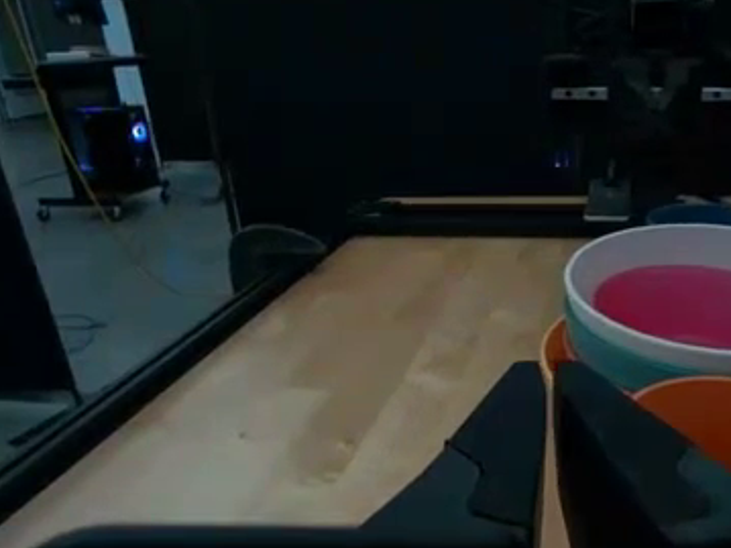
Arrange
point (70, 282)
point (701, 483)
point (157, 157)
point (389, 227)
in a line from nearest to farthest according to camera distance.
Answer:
point (701, 483), point (389, 227), point (70, 282), point (157, 157)

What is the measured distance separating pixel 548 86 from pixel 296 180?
594 mm

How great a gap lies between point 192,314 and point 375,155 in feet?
6.325

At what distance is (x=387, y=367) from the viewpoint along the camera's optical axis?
0.496 meters

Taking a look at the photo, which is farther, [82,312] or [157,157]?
[157,157]

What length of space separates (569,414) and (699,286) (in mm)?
331

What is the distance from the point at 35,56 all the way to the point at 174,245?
126.6 cm

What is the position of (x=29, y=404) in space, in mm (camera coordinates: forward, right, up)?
(2234, -1020, -404)

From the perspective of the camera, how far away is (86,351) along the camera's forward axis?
8.442 feet

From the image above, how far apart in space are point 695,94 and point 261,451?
421mm

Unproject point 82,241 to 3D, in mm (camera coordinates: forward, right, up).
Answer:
(3916, -1517, 177)

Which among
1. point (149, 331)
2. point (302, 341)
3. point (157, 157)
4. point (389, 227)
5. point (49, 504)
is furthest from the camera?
point (157, 157)

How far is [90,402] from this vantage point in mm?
465

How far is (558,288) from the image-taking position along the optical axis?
1.952ft

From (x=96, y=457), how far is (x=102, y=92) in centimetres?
379.7

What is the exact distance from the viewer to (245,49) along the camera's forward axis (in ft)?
3.406

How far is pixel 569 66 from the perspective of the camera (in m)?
0.532

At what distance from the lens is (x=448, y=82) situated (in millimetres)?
931

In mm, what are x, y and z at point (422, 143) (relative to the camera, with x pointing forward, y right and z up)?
(976, 87, 192)

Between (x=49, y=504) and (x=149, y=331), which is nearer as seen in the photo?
(x=49, y=504)

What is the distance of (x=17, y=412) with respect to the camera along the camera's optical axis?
2210 millimetres

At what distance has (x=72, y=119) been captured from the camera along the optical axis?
12.701 feet

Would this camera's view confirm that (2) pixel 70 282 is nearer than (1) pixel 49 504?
No
